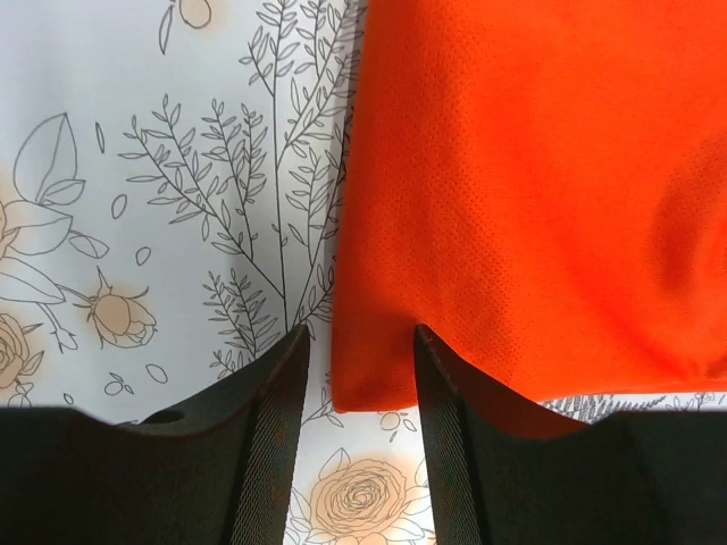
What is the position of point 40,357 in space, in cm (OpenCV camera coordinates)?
(-9.8, 2.4, 13.3)

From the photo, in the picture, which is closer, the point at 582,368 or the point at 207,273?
the point at 207,273

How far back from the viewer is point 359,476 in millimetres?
178

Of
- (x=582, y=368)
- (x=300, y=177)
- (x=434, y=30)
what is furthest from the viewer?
(x=582, y=368)

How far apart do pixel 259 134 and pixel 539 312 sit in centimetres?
10.7

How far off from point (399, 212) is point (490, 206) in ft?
0.090

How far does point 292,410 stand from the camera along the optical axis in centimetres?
11.3

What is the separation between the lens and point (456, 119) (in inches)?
4.78

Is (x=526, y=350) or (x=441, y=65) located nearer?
(x=441, y=65)

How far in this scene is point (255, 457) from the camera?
0.077 meters

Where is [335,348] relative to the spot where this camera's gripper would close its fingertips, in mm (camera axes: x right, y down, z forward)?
(-8, 5, 1)

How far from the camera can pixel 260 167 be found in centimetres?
13.3

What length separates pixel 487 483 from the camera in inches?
2.33

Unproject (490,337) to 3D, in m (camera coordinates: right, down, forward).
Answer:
(0.043, 0.020, 0.150)

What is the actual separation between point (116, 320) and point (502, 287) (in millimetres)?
122

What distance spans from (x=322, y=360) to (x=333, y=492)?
0.060 meters

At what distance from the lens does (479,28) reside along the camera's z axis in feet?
0.379

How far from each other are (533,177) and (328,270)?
7.0cm

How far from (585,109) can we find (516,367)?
86mm

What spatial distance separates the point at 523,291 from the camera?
14.7 cm

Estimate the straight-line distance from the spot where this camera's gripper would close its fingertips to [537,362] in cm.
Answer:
6.5

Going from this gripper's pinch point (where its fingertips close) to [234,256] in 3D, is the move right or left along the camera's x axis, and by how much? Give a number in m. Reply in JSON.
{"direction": "left", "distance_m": 0.039}

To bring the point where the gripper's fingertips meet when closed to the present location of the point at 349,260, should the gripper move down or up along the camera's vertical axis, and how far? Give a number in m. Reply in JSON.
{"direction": "up", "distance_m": 0.024}

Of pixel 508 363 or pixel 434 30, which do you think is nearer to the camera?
pixel 434 30

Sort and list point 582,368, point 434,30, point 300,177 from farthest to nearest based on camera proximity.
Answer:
1. point 582,368
2. point 300,177
3. point 434,30

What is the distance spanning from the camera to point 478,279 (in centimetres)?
14.2

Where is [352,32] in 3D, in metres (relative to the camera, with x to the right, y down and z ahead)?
(-0.003, -0.071, 0.128)
